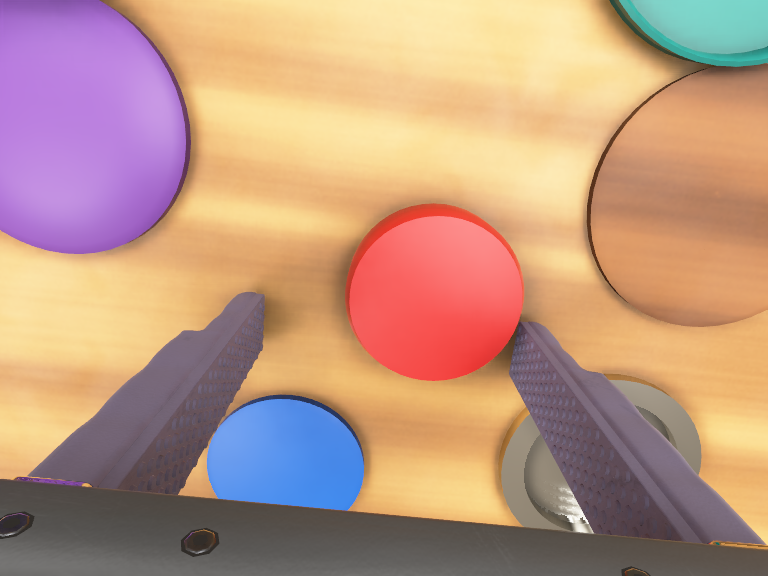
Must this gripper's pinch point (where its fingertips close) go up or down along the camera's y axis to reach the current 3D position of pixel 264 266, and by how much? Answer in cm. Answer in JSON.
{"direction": "up", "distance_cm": 2.8}

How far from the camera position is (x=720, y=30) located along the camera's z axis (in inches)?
7.01

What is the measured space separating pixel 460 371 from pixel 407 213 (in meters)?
0.064

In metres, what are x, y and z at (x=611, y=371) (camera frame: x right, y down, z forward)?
(0.098, 0.036, 0.218)

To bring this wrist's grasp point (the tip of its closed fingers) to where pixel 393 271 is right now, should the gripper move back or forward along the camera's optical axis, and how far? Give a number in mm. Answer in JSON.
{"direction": "back", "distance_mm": 25}

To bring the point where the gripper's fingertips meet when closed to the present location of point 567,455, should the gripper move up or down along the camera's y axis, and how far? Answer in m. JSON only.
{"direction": "down", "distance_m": 0.029}

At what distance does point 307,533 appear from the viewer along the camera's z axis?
70 mm

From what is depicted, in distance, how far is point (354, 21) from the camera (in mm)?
180

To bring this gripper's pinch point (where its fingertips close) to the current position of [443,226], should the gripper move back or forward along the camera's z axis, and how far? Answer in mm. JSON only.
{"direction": "back", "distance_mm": 28}

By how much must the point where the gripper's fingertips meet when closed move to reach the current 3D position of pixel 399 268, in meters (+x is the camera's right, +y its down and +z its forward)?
(0.003, -0.026, -0.025)

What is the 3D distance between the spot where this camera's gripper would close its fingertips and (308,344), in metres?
0.035

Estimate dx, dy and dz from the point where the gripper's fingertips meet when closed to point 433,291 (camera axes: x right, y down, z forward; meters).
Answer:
(0.016, -0.018, -0.022)

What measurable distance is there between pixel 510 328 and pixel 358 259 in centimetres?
6.3

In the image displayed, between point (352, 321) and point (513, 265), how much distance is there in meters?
0.063

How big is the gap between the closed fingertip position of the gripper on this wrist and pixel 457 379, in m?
0.038

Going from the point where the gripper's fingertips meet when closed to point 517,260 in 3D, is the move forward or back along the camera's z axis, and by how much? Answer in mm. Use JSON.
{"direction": "back", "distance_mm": 19}

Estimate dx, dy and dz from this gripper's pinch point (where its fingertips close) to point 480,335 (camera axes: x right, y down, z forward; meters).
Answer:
(0.034, -0.001, -0.017)

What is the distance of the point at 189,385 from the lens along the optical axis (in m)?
0.126

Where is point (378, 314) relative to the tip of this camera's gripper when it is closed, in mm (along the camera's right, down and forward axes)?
(-4, -9, -20)

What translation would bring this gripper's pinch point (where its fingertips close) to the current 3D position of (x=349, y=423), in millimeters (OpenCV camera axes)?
(-18, 41, 18)
